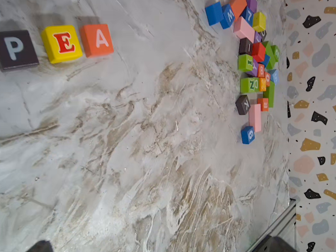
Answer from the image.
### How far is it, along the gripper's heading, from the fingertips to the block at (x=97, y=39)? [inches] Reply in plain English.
For the fingertips to be even with the block at (x=97, y=39), the arm must advance 7.5 inches.

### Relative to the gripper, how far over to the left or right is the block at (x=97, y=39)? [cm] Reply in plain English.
The side offset from the fingertips to the block at (x=97, y=39) works out to 7.0 centimeters to the left.

